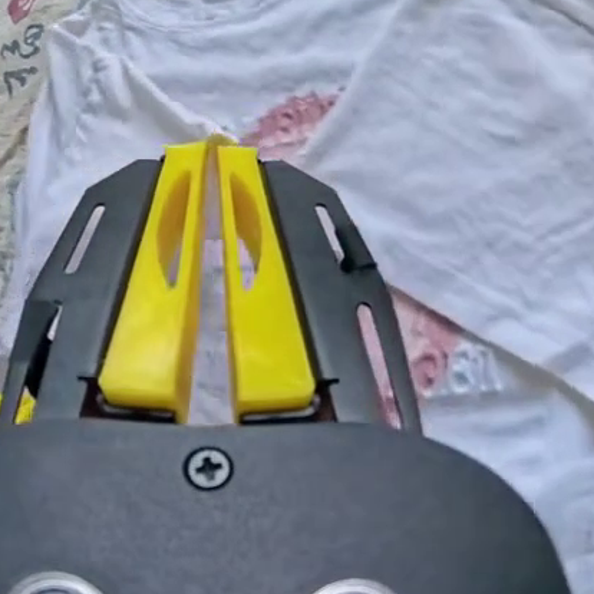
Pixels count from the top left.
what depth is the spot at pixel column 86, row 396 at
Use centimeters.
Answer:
Seen from the camera, the spot at pixel column 86, row 396 lies at a depth of 6.3 centimeters.
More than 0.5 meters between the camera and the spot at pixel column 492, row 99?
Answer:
No.
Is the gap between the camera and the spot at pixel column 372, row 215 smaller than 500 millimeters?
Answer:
Yes.
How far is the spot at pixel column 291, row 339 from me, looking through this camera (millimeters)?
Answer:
From the lens, the spot at pixel column 291, row 339 is about 75 millimeters away.
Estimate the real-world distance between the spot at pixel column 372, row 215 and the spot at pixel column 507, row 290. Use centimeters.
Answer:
Measured point to point, the spot at pixel column 372, row 215 and the spot at pixel column 507, row 290 are 8.8 centimeters apart.
